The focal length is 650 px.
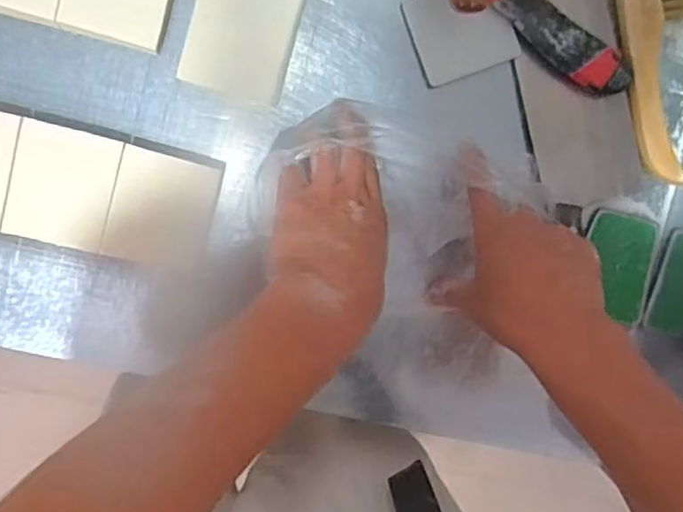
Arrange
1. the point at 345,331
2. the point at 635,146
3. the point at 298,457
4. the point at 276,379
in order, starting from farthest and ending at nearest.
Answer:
1. the point at 298,457
2. the point at 635,146
3. the point at 345,331
4. the point at 276,379

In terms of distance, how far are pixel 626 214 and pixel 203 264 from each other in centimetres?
37.6

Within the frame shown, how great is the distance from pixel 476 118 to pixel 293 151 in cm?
17.5

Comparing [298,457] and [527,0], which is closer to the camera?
[527,0]

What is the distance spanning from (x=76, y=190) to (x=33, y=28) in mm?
132

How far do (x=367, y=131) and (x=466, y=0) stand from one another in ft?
0.410

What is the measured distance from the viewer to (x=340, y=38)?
1.726 feet

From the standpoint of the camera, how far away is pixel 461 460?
1840 mm

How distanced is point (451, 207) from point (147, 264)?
25.8cm

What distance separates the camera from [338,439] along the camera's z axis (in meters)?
0.655

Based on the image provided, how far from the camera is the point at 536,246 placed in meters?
0.457

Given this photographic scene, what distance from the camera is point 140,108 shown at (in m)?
0.518

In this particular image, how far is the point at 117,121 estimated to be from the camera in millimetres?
517

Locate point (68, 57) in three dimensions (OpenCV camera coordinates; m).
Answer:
(-0.216, -0.157, 0.505)

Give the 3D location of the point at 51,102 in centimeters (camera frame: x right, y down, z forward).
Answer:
(-23.1, -12.3, 51.3)

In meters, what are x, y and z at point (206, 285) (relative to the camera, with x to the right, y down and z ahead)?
(-0.112, 0.023, 0.544)

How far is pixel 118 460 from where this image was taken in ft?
0.970

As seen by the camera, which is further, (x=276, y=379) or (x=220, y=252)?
(x=220, y=252)

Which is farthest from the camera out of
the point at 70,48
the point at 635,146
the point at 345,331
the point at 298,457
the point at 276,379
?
the point at 298,457

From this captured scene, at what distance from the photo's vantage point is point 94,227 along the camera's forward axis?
51.4 cm

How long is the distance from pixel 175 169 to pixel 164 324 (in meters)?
0.135

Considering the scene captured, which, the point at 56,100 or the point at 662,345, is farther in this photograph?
the point at 662,345

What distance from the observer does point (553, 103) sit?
0.550 meters
